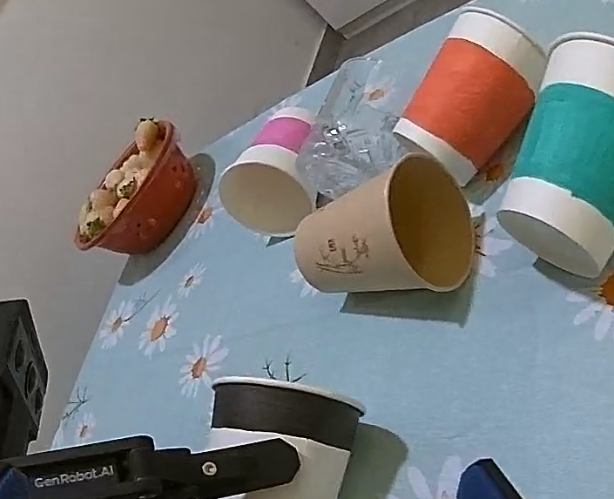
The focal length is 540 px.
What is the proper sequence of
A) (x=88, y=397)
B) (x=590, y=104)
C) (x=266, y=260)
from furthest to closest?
(x=88, y=397)
(x=266, y=260)
(x=590, y=104)

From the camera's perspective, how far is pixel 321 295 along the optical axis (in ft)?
1.154

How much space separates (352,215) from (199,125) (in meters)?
0.996

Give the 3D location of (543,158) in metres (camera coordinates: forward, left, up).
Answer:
(0.204, -0.098, 0.039)

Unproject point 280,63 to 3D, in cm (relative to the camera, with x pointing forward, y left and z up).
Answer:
(148.7, 6.4, 54.2)

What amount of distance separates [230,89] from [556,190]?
1.205 meters

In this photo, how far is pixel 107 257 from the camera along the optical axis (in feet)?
3.042

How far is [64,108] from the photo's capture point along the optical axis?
93.8cm

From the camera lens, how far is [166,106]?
1.136m

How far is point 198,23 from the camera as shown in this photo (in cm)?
128.3

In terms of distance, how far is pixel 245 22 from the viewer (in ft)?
4.659

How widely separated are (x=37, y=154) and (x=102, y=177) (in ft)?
0.452

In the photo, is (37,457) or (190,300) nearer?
(37,457)

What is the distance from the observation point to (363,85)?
1.118ft

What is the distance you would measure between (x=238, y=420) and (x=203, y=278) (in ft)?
0.925

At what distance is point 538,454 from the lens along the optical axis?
0.634ft

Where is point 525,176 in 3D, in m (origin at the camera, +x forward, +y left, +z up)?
(0.210, -0.091, 0.032)

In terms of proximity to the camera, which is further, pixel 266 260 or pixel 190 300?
pixel 190 300

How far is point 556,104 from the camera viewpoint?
0.681 ft

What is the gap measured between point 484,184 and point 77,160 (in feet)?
2.733

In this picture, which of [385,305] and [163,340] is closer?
[385,305]

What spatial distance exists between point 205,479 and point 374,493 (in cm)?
9.7

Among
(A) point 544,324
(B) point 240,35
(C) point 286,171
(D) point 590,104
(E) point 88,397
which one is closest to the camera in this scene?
(D) point 590,104
